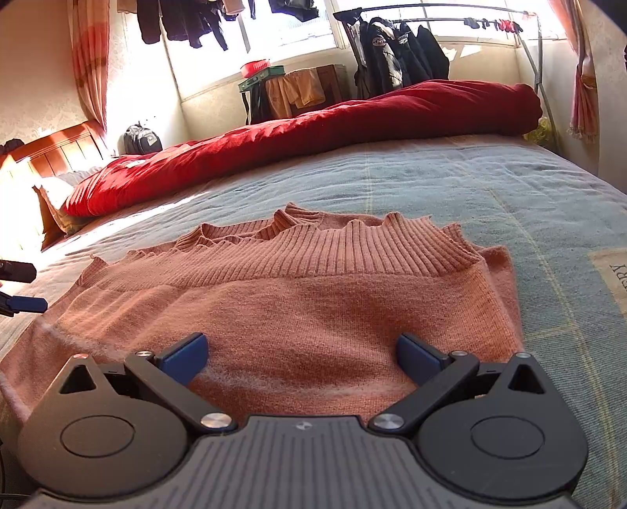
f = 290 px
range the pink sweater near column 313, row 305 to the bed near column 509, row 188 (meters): 0.32
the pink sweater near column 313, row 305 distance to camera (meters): 0.17
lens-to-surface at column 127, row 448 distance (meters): 0.04
